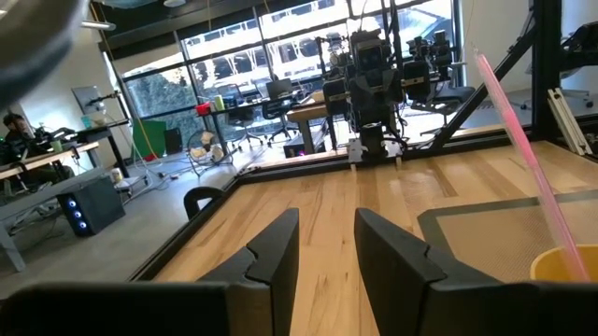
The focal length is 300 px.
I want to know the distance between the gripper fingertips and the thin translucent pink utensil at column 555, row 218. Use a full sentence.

The separation between the fingertips and the thin translucent pink utensil at column 555, row 218 measures 0.166 metres.

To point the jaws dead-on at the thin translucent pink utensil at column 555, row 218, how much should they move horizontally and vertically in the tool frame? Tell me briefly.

You'd move 0.147 metres to the right and 0.036 metres down.

